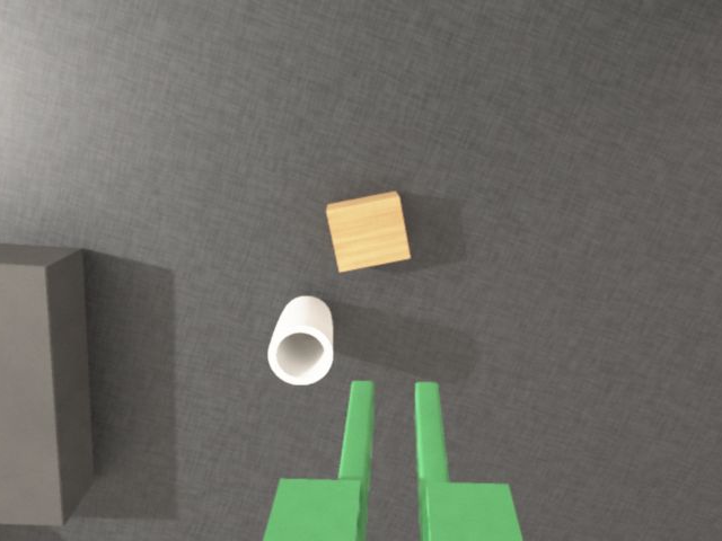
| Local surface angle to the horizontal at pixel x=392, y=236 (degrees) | 0 |
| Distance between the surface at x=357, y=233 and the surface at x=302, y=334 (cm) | 8.1 |
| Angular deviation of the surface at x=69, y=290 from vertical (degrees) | 0 |
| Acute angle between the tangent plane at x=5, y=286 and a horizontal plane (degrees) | 0 |
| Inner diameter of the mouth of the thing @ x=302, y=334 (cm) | 2.8 |
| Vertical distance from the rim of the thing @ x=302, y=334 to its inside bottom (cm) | 5.5 |
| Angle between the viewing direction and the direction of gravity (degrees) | 15 |
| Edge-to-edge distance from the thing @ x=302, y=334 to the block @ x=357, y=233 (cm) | 2.7 |
